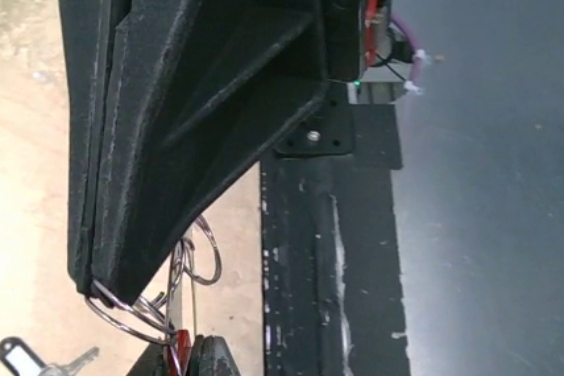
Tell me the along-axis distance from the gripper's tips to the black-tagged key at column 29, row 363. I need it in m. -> about 0.150 meters
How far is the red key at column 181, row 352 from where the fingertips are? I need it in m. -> about 0.013 meters
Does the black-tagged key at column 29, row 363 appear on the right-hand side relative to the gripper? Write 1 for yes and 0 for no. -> 0
